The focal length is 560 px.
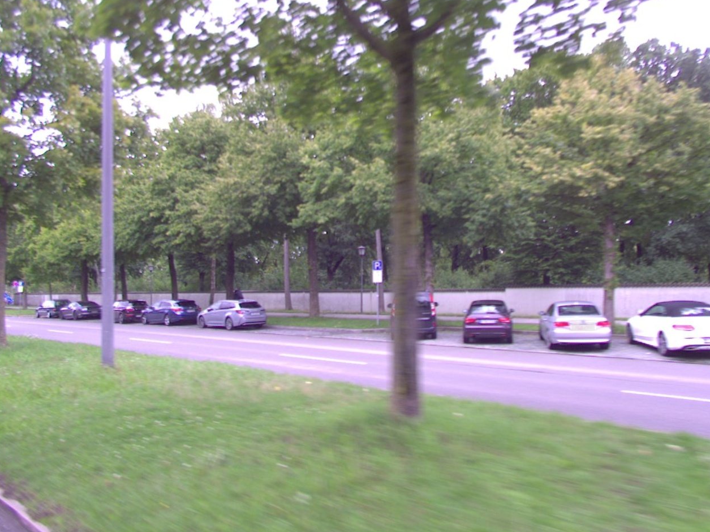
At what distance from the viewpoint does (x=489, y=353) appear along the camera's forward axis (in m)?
16.7

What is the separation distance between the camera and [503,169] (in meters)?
21.5

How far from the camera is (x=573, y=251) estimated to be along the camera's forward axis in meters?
33.9

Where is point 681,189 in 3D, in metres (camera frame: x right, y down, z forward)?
(11.28, -2.59, 18.78)

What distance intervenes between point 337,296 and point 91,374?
36014 mm

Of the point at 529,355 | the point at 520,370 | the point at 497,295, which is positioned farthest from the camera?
the point at 497,295

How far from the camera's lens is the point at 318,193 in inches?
979

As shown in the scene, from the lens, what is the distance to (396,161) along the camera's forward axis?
15.2 ft

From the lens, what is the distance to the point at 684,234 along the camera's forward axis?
2972cm

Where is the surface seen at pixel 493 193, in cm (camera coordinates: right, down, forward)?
(527, -267, 2124)

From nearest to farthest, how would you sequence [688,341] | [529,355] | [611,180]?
[688,341], [529,355], [611,180]

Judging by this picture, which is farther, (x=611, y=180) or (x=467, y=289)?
(x=467, y=289)

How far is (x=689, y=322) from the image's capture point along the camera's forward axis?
13.7 meters

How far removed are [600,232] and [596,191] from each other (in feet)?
6.03

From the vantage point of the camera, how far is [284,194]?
27532mm

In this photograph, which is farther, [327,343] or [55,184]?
[327,343]

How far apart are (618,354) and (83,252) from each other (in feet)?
129

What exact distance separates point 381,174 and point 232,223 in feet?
29.2

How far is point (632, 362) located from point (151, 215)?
1054 inches

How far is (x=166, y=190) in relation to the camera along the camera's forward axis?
33.0 meters

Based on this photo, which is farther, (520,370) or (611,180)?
(611,180)

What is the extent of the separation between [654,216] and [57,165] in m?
18.9

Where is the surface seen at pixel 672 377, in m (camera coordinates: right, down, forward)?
(6.35, 2.16, 10.77)
